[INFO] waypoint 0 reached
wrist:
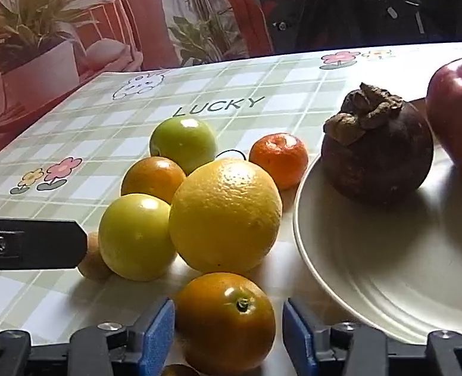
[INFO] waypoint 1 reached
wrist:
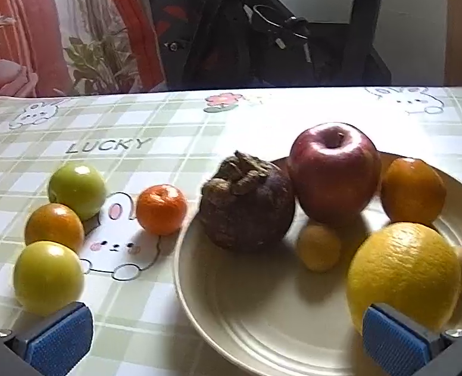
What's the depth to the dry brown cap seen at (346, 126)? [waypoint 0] 20.4 centimetres.
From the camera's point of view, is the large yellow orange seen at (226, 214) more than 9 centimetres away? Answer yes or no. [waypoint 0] Yes
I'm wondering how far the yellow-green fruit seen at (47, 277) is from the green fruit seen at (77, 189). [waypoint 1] Straight line: 9.1 centimetres.
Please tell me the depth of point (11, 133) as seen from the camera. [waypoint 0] That's 69.6 centimetres.
